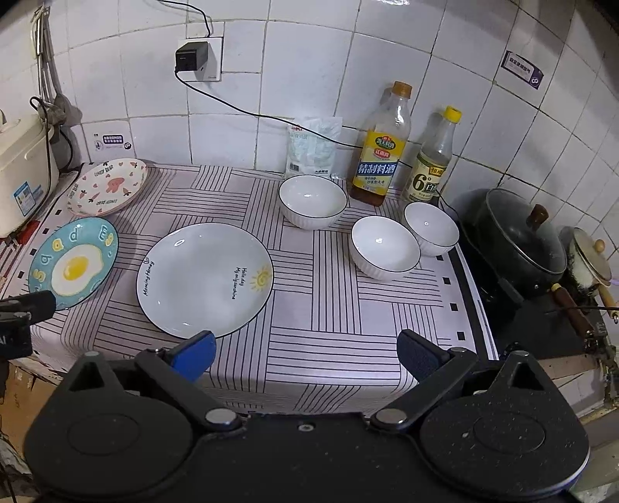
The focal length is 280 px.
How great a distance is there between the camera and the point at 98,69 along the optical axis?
15.22 inches

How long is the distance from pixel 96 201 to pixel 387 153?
1.962 ft

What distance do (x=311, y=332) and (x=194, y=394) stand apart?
0.341m

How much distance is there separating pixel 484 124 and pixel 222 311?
64.4 centimetres

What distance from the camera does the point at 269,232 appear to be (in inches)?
19.83

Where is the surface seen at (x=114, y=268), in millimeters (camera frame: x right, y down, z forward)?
(-313, 3, 405)

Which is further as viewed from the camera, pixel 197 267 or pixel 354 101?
pixel 354 101

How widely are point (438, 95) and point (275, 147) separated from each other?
0.363 m

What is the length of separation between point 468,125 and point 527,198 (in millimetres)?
334

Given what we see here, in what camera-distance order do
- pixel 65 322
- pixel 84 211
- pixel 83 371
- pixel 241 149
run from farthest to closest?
pixel 241 149
pixel 84 211
pixel 65 322
pixel 83 371

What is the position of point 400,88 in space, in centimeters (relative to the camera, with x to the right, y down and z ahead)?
(16.6, -31.0, 42.1)

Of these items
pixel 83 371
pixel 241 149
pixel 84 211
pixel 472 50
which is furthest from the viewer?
pixel 241 149

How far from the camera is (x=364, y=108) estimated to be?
511mm

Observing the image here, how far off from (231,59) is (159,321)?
18.28 inches

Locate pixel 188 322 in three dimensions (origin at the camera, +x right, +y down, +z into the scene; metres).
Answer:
(-0.156, 0.074, 0.364)

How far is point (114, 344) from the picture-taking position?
32.8 cm

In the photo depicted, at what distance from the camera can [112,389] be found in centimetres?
5.8

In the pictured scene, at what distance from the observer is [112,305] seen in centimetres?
36.2

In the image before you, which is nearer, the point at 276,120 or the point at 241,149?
the point at 276,120

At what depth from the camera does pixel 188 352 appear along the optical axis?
0.103m

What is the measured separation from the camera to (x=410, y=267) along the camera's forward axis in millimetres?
431

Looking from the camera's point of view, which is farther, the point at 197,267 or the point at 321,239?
the point at 321,239

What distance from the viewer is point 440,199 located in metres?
0.674
